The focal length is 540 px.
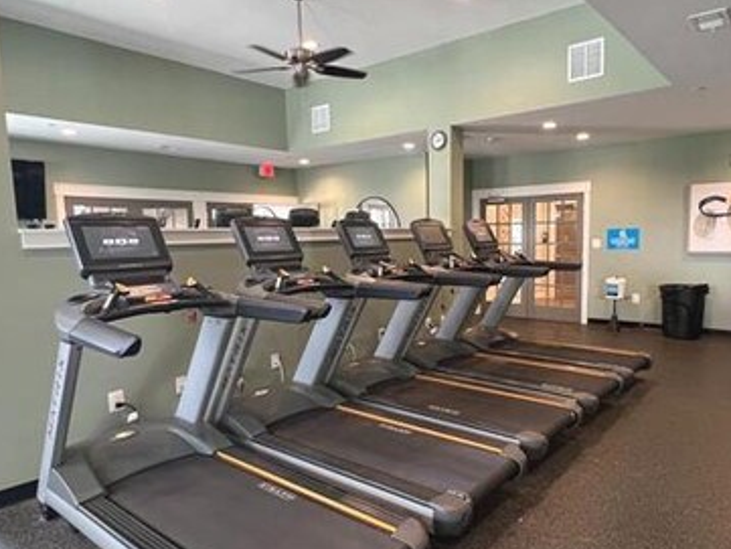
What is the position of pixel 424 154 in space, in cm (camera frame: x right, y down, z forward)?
(95, -182, 838)

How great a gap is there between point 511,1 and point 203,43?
11.2 ft

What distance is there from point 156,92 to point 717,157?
6.97 meters

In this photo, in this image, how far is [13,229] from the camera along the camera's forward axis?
9.75 ft

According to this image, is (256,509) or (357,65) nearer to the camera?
(256,509)

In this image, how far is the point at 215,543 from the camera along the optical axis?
6.97 feet

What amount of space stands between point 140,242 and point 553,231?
685 cm

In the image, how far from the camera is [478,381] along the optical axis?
4283 millimetres

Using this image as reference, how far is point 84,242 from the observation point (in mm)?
2640

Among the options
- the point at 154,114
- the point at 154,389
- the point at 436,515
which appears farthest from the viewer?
the point at 154,114

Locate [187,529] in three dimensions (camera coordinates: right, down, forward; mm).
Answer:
(-725, 1060, 2243)

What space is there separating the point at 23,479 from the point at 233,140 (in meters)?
5.31

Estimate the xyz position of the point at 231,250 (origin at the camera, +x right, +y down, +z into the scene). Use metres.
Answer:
(-0.92, -0.16, 3.89)

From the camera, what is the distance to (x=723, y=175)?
6598 mm

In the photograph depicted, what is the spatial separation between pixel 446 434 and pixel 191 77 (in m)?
5.78

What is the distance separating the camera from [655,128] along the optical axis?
253 inches

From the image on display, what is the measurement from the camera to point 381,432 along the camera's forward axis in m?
3.27

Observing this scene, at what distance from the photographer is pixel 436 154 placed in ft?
20.8

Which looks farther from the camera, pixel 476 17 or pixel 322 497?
pixel 476 17

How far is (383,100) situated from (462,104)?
1.21 m

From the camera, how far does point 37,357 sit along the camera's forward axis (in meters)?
3.04

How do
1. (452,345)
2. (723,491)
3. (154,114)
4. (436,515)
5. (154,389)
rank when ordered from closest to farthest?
(436,515) → (723,491) → (154,389) → (452,345) → (154,114)

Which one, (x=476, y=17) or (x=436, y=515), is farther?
(x=476, y=17)
